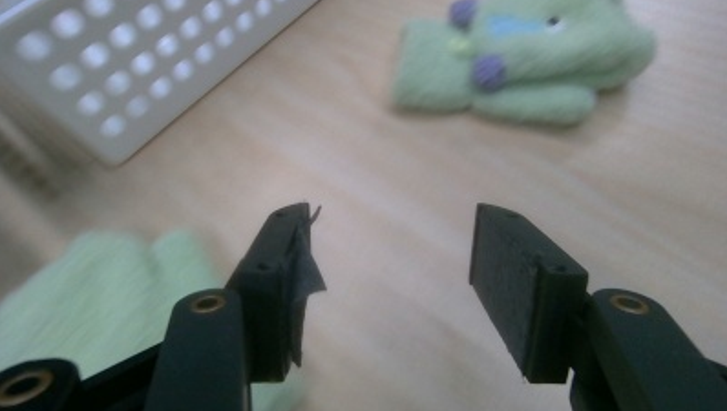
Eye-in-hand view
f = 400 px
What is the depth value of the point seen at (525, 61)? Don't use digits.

eighteen centimetres

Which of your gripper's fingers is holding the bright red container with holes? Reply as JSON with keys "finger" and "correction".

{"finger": null, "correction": "The container with holes is white or light grey, not red, and neither finger is holding it."}

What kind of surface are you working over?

A light wood-grain surface

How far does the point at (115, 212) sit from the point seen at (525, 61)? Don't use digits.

twenty-one centimetres

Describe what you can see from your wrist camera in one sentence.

Two black gripper fingers are open over a light wooden surface, with a fuzzy green item with purple bumps at the top right, another soft green item at the lower left, and a pale container with round holes at the top left.

